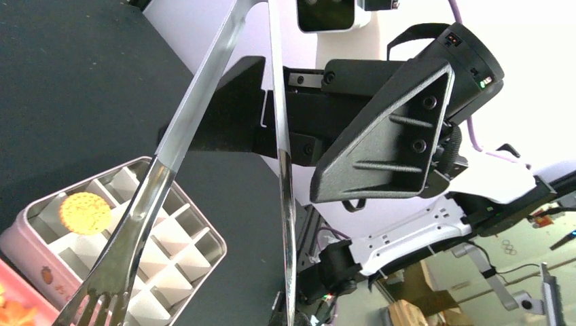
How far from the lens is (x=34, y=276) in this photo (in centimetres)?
27.8

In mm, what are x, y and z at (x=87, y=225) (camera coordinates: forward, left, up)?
(296, 206, -61)

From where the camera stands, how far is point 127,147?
1.537ft

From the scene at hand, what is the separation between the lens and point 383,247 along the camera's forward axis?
52.2 cm

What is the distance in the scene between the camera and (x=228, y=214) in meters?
0.566

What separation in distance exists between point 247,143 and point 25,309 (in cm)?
25.7

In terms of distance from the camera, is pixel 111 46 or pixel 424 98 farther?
pixel 111 46

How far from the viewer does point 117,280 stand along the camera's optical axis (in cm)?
11.6

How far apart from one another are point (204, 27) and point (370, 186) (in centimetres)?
79.6

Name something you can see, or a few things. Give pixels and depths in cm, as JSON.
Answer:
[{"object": "white gridded tin", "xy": [203, 235], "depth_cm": 42.1}]

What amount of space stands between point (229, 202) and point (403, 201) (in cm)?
50.4

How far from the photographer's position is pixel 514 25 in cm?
61.8

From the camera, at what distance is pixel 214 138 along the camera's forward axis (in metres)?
0.169

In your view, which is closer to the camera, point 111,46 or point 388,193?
point 388,193

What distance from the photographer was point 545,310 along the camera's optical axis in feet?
2.326

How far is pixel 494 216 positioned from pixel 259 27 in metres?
0.657

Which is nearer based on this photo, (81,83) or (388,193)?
(388,193)

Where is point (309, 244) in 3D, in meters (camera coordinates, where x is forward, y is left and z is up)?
(0.744, -0.047, -0.198)
